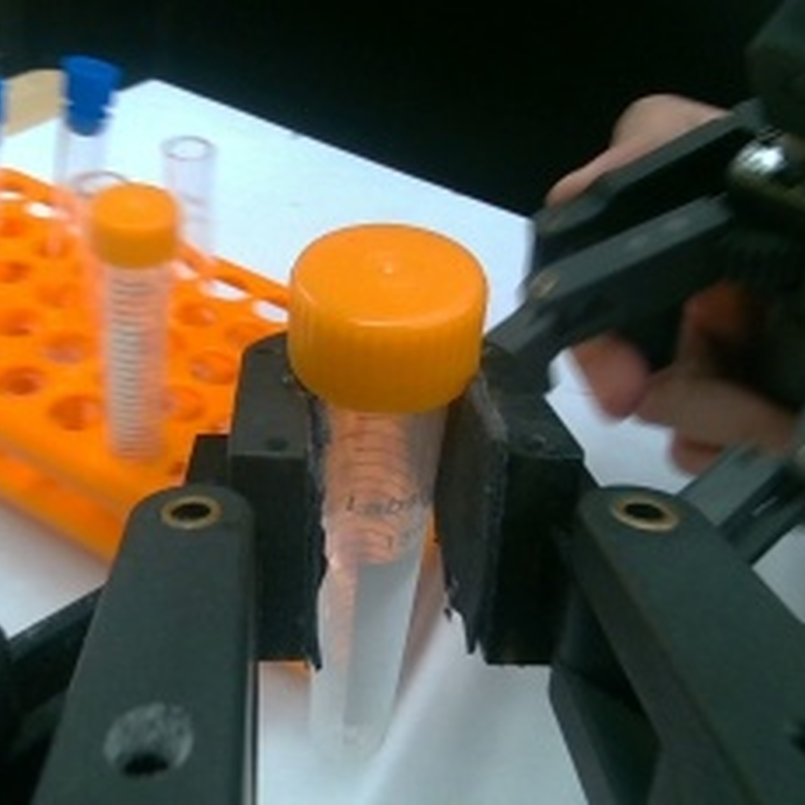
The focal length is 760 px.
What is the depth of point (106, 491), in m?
0.218
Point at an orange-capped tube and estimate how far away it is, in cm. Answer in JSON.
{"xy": [131, 211], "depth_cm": 17.0}
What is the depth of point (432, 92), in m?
1.081
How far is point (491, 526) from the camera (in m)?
0.079
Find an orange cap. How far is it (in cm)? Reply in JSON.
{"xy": [390, 292], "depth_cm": 8.0}
